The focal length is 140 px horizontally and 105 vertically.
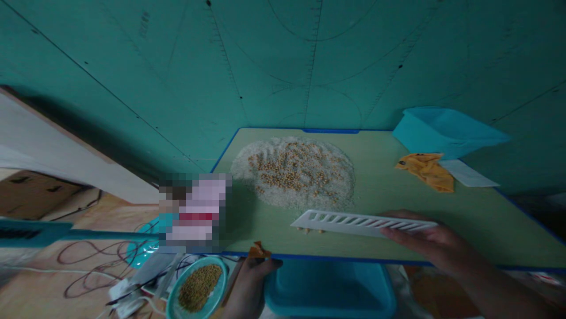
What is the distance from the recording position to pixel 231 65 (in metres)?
0.34

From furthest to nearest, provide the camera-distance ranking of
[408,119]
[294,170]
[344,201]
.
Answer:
1. [408,119]
2. [294,170]
3. [344,201]

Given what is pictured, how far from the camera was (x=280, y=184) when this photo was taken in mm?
298

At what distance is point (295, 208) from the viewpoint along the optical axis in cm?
27.0

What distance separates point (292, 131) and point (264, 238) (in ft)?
1.31

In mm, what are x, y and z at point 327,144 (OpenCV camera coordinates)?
(115, -60, 407)

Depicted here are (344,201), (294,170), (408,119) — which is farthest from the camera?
(408,119)

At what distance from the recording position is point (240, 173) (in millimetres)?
328

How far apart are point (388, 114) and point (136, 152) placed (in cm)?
112.2

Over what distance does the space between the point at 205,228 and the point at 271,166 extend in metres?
0.19

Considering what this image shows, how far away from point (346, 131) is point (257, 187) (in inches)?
15.04

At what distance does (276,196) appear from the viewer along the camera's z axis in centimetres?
28.2

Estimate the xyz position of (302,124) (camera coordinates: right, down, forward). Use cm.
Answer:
(4.8, -16.5, 48.3)

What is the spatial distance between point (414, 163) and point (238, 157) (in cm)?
45.0

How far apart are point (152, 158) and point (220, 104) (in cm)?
65.2

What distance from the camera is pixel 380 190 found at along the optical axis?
29.6 centimetres

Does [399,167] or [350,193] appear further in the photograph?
[399,167]

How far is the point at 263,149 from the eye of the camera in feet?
1.26

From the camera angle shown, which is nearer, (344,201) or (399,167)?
(344,201)

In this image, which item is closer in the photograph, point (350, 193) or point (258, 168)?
point (350, 193)

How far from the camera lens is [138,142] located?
0.62 meters

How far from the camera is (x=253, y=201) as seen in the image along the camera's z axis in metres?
0.28

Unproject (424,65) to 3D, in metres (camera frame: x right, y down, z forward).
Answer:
(0.304, -0.283, 0.315)
